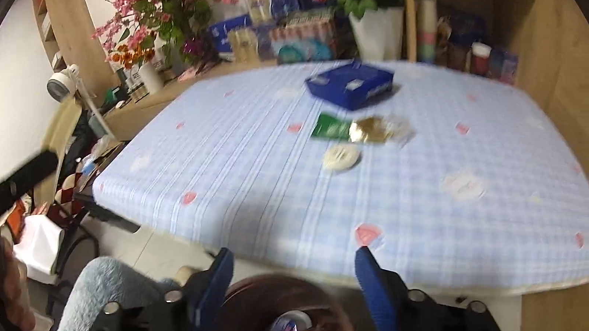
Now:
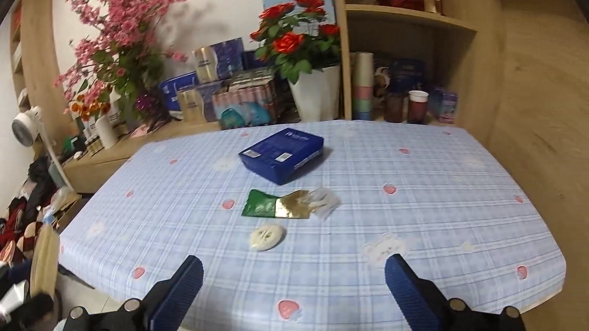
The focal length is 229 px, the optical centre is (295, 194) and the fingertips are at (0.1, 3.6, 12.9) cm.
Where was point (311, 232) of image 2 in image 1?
[389, 157]
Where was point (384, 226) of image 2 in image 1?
[461, 161]
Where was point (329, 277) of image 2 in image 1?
[411, 203]
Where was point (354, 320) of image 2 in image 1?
[436, 254]
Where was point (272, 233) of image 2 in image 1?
[348, 154]
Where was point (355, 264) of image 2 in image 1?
[436, 194]
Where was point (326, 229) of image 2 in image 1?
[404, 156]
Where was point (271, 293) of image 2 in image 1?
[347, 216]
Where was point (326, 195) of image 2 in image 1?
[401, 123]
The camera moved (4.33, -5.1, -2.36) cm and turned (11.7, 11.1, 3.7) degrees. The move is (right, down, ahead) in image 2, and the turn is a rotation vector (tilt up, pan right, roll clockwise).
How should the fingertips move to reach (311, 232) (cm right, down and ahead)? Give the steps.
In image 1: (389, 157)
Lens distortion: too large to triangulate
Depth by eye ~ 33.8 cm
Right of the camera = (x - centre x) * depth / focal length = (311 - 295) * 33.8 / 229 = 2.4 cm
Down from the camera = (y - centre y) * depth / focal length = (232 - 194) * 33.8 / 229 = 5.6 cm
From the fingertips = (right, down, depth) - fingertips = (2.4, 5.6, 33.8) - (0.1, 3.6, 12.9) = (2.3, 2.0, 20.9) cm
Would closing now pinch that exact spot? no
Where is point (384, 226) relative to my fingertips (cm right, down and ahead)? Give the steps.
In image 1: (461, 161)
Lens distortion: too large to triangulate
Depth by eye ~ 32.9 cm
Right of the camera ~ 13.8 cm
Down from the camera ~ 4.8 cm
From the fingertips = (right, down, depth) - fingertips = (13.8, 4.8, 32.9) - (0.1, 3.6, 12.9) = (13.7, 1.2, 20.0) cm
Would closing now pinch that exact spot? no
